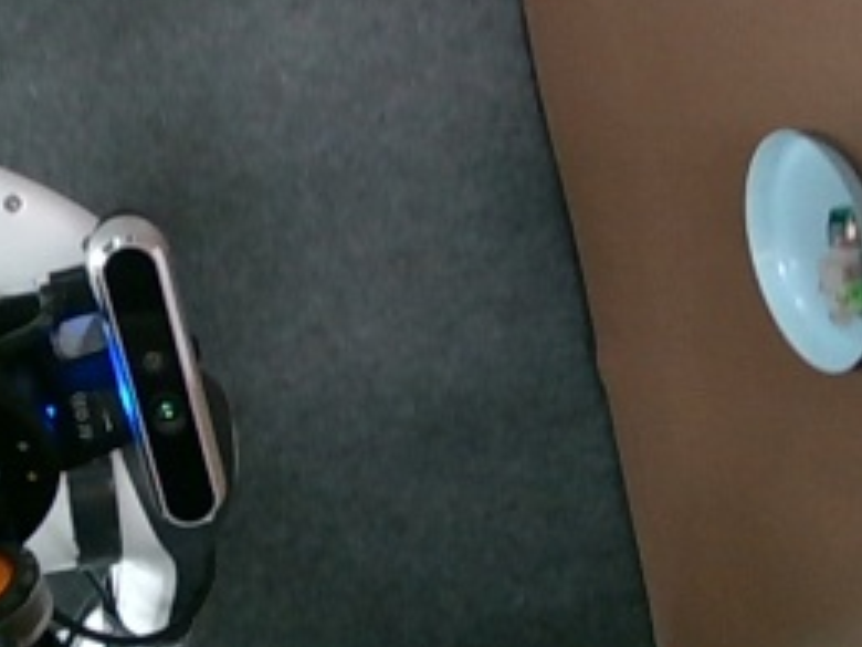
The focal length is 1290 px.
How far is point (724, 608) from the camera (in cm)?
137.7
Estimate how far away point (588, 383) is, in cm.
164.5
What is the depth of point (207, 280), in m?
1.580
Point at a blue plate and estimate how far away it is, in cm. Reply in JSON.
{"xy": [820, 247], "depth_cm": 94.3}
